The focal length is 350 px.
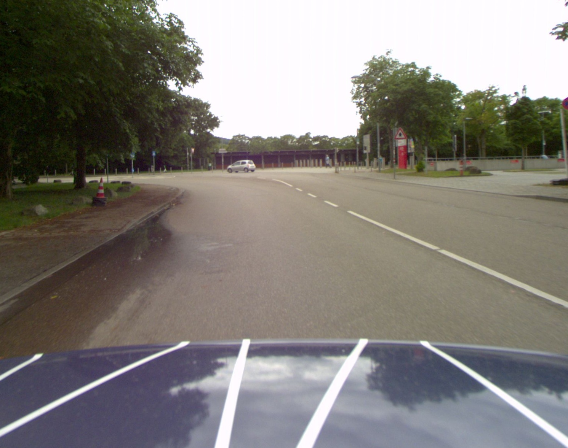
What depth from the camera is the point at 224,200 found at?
15343 mm

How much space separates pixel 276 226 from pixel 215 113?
200ft

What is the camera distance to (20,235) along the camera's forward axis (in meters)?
7.64

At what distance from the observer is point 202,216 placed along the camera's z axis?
1122 centimetres

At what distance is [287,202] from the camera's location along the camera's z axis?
13.8 metres

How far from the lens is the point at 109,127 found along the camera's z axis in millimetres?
13640

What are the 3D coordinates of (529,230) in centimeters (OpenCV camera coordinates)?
(501, 5, 791)

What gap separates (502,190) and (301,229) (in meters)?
10.3

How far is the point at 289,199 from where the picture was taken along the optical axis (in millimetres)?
14625

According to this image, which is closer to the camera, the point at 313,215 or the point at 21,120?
the point at 313,215

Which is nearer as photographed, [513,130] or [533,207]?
[533,207]

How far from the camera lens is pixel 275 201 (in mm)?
14143

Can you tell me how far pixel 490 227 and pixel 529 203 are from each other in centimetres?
472

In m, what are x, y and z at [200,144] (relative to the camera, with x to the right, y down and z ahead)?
(-16.76, -15.75, 65.82)

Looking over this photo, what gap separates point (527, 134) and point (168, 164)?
46.2 m

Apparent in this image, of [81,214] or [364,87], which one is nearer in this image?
[81,214]

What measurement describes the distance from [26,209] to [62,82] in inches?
196

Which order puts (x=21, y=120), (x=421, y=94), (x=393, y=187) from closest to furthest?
(x=21, y=120) < (x=393, y=187) < (x=421, y=94)

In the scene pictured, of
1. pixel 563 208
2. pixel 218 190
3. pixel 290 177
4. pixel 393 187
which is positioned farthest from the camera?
pixel 290 177

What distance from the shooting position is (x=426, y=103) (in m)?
23.3

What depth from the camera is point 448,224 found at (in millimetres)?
8706

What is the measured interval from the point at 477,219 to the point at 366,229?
9.73ft

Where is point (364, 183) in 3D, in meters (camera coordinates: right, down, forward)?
(4.62, -2.52, 21.17)
